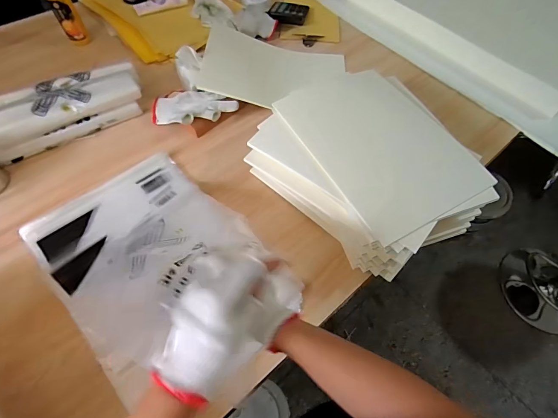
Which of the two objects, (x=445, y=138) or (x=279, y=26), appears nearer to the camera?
(x=445, y=138)

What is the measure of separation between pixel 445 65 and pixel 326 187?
2.435ft

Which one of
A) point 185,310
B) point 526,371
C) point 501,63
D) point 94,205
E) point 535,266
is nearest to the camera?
point 185,310

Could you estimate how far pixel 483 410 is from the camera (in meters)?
1.14

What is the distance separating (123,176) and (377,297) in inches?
42.41

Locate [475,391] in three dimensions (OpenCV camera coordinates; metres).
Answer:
(0.734, 0.683, 1.172)

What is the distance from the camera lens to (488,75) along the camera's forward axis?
2.968ft

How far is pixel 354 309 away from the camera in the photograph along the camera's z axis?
4.399 feet

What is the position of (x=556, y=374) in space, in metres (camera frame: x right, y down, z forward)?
(1.038, 0.620, 1.144)

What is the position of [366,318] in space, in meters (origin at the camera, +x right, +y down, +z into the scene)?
(0.360, 0.448, 1.327)

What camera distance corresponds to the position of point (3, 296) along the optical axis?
0.59 meters

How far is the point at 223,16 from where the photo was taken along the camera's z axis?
986 mm

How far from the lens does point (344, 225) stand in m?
0.57

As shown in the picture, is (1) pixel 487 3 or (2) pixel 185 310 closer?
(2) pixel 185 310

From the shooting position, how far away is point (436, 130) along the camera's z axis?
60.1 cm

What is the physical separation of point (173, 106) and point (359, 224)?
0.51 meters

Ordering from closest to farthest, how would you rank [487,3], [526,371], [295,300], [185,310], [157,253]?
[185,310] → [157,253] → [295,300] → [487,3] → [526,371]

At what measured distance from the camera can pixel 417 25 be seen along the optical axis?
1.00m

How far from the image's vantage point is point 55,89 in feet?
2.56

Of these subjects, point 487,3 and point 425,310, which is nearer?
point 487,3

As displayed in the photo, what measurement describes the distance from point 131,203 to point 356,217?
0.44 m

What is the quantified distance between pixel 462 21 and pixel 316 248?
930 millimetres

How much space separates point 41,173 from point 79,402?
0.47 m
